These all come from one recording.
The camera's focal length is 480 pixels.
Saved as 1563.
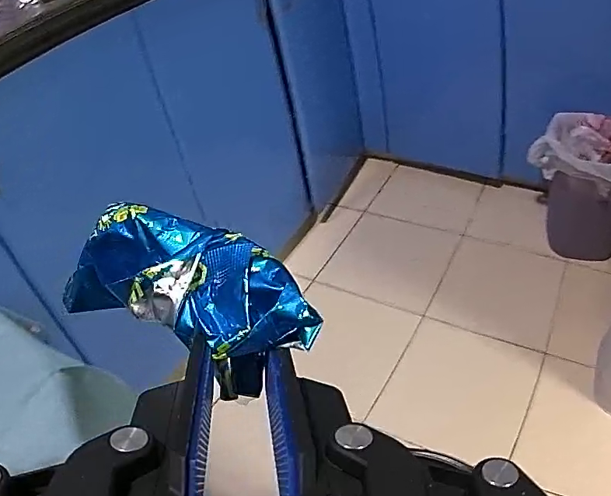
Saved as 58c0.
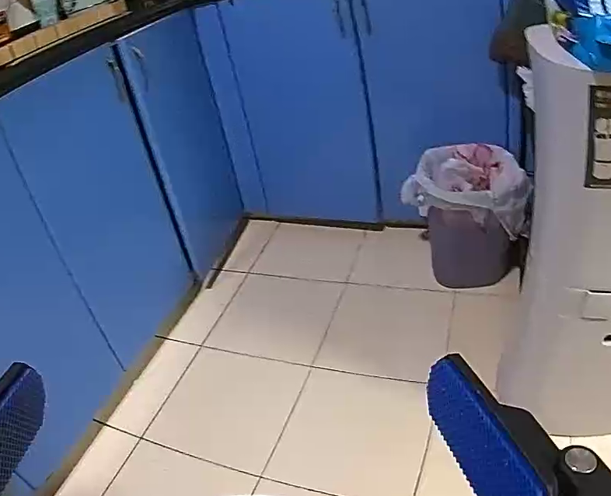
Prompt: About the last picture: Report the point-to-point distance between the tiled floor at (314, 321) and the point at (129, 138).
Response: I get 64.1 centimeters.

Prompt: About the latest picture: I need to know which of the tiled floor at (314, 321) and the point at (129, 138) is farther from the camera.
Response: The more distant is the tiled floor at (314, 321).

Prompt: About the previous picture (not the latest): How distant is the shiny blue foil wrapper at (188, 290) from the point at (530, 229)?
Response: About 128.3 centimeters, straight-line.

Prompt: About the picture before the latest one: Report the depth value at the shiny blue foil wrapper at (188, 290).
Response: Estimated at 12.2 centimeters.

